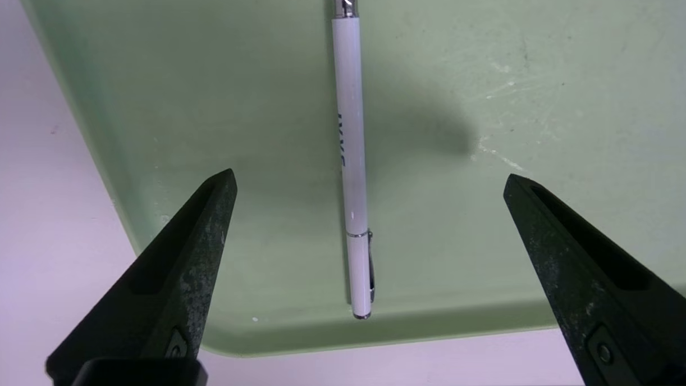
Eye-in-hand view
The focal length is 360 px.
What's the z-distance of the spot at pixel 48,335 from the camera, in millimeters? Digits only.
184
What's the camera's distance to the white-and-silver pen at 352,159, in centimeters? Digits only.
14.2
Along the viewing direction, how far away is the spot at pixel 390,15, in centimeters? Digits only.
12.3
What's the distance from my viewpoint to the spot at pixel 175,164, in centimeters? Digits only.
14.4
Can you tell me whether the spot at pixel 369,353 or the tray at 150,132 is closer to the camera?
tray at 150,132
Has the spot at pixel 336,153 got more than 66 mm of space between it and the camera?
yes
